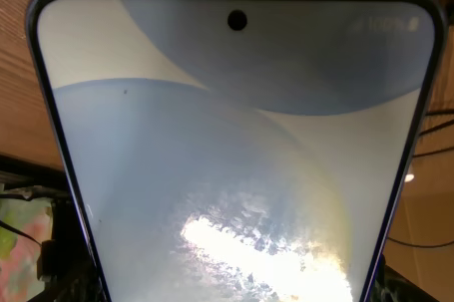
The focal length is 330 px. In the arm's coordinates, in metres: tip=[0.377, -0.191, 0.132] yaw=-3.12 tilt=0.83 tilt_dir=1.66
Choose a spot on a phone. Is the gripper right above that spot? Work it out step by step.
Phone: pixel (235, 97)
Spot straight below the gripper: (239, 278)
Error right in the picture ≈ 0.003 m
Error up in the picture ≈ 0.046 m
Picture right, in the arm's axes = (cos(yaw), sin(yaw)) = (cos(-3.12), sin(-3.12)) = (-1.000, -0.022)
Picture up, in the arm's axes = (-sin(yaw), cos(yaw)) = (0.022, -1.000)
Move = error right × picture right + error up × picture up = 0.003 × (-1.000, -0.022) + 0.046 × (0.022, -1.000) = (-0.002, -0.046) m
Goal = tip + move = (0.377, -0.191) + (-0.002, -0.046) = (0.375, -0.237) m
Length of the move = √((-0.002)² + (-0.046)²) = 0.046 m
Lined up (within 0.02 m)? 0.046 ≥ 0.02, so no
